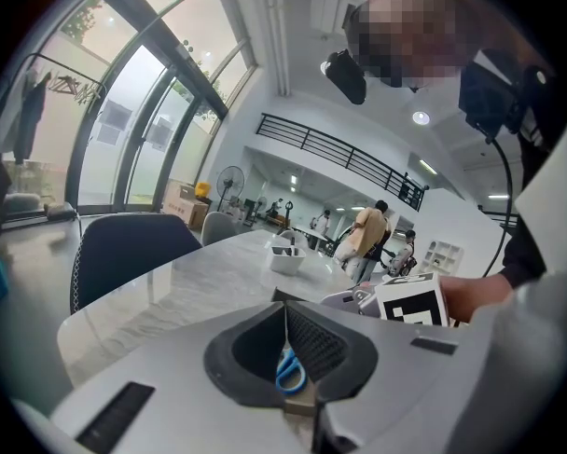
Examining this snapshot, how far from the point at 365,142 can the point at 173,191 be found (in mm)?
4851

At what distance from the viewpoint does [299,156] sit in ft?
11.721

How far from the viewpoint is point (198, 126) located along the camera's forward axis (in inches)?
85.39

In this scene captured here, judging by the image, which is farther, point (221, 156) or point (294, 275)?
point (221, 156)

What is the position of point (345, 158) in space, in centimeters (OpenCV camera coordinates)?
(174.5, -194.7, 357.3)

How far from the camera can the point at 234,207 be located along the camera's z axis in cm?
362.6

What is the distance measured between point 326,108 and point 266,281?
4.957m

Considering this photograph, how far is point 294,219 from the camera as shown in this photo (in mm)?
6593

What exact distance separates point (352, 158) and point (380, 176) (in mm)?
1003

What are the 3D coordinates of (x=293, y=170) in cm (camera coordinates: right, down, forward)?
(32.0, -184.9, 439.3)

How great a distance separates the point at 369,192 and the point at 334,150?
5.012 ft

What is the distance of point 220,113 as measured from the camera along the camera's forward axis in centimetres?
242.1

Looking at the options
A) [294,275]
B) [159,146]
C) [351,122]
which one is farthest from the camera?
[351,122]

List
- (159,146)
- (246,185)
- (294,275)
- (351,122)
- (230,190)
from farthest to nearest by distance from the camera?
(246,185), (351,122), (230,190), (159,146), (294,275)

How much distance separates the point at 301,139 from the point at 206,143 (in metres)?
2.488

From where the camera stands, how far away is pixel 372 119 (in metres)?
3.302

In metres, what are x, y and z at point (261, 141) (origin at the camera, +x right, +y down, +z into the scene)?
(-0.605, -2.403, 3.570)

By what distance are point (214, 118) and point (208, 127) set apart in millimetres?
246

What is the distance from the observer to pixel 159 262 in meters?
0.272

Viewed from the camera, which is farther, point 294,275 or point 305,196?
point 305,196

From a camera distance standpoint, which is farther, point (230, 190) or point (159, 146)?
point (230, 190)

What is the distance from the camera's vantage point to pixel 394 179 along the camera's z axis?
3490 millimetres

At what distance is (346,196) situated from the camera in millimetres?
4453
